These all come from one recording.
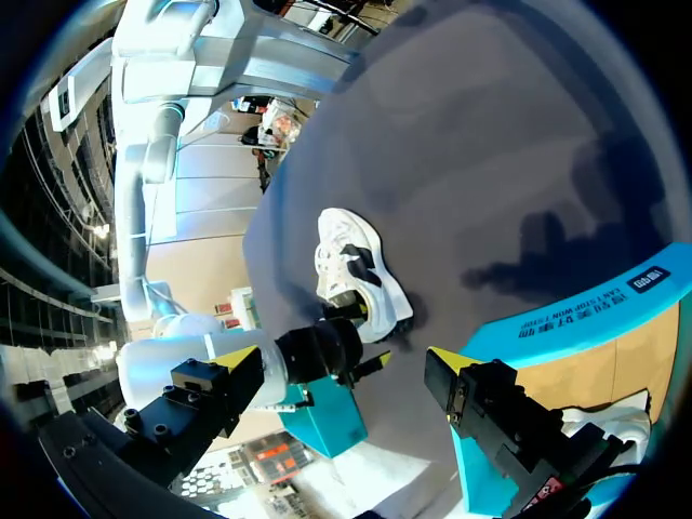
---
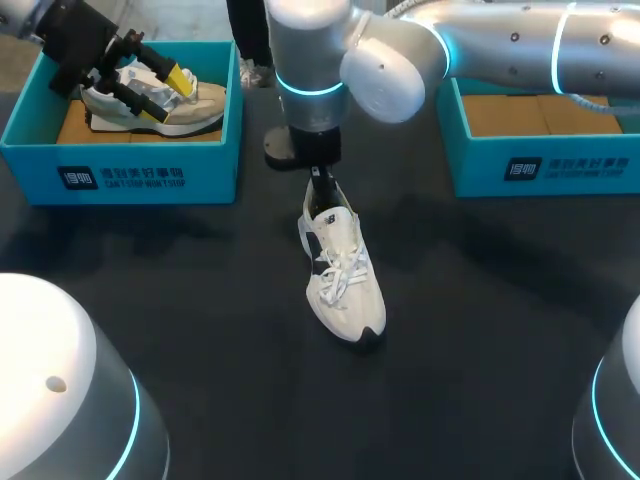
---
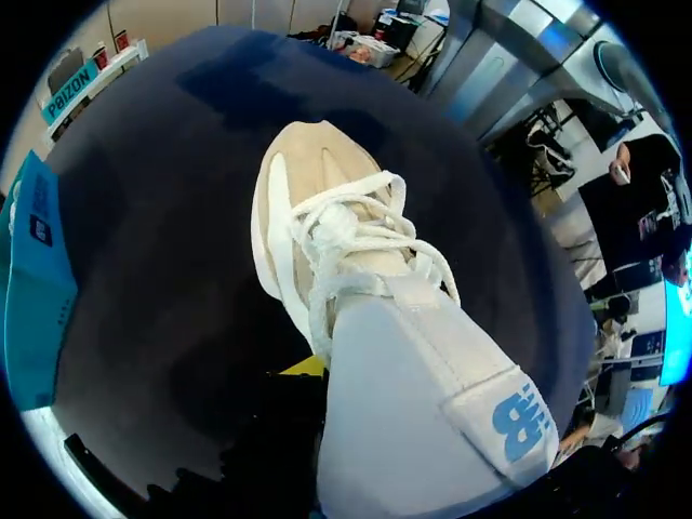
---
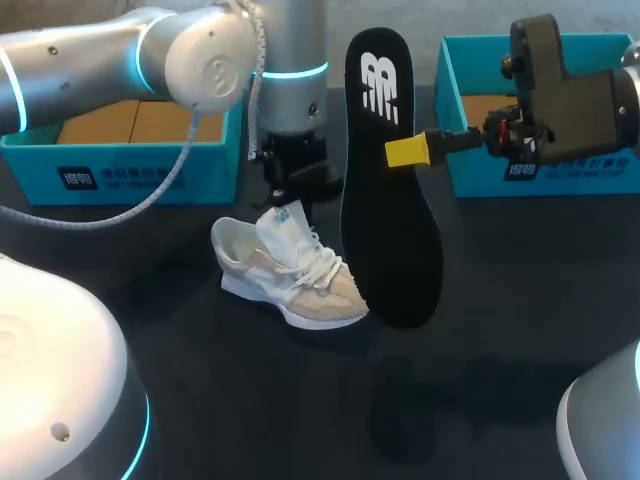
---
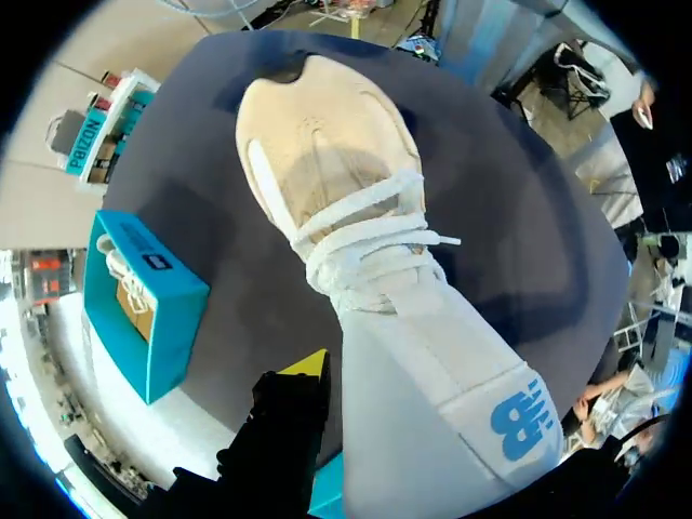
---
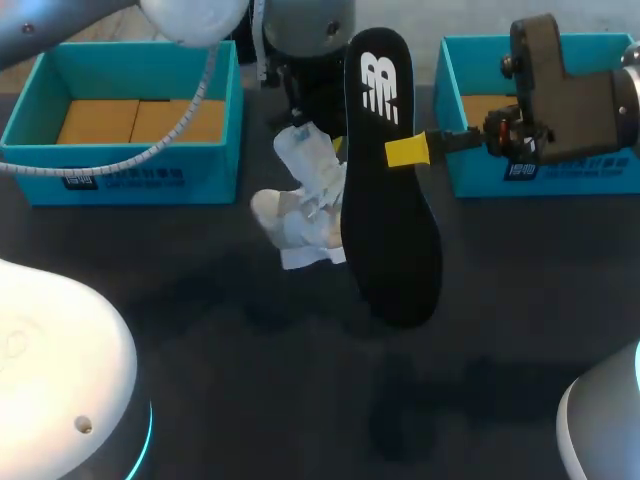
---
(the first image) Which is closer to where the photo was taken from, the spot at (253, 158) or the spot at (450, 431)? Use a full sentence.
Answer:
Of the spot at (253, 158) and the spot at (450, 431), the camera is closer to the spot at (450, 431).
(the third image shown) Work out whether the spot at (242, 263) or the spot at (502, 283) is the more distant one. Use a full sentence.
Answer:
Of the spot at (242, 263) and the spot at (502, 283), the more distant from the viewpoint is the spot at (502, 283).
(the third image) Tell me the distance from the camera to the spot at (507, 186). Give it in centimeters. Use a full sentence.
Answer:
The depth of the spot at (507, 186) is 33.6 cm.
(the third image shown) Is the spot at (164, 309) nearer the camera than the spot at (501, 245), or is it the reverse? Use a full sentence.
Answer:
Measured from the camera, the closer of the spot at (164, 309) and the spot at (501, 245) is the spot at (164, 309).
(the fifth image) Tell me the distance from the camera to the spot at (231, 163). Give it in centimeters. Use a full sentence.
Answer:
The spot at (231, 163) appears at a camera distance of 37.7 cm.
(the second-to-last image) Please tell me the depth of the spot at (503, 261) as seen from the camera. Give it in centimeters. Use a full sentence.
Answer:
Relative to the camera, the spot at (503, 261) sits at a depth of 33.2 cm.
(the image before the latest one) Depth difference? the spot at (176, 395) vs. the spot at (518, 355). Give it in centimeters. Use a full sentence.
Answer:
The additional distance from the camera to the spot at (176, 395), beyond the spot at (518, 355), is 106.0 cm.
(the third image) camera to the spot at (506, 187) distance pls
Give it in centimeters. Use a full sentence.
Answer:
The camera is separated from the spot at (506, 187) by 33.4 cm.
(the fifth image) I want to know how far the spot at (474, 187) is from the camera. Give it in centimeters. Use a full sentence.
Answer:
The camera sees the spot at (474, 187) at a depth of 33.2 cm.
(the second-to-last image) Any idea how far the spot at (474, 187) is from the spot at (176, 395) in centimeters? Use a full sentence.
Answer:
The distance from the spot at (474, 187) to the spot at (176, 395) is 241.7 cm.
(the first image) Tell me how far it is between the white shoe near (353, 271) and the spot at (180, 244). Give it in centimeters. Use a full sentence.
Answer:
distance from the white shoe near (353, 271) to the spot at (180, 244) is roughly 225.3 cm
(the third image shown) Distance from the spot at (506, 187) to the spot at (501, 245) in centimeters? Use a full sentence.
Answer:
The distance separating the spot at (501, 245) and the spot at (506, 187) is roughly 14.1 cm.
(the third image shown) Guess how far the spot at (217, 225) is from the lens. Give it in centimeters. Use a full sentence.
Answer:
The camera is separated from the spot at (217, 225) by 21.3 cm.
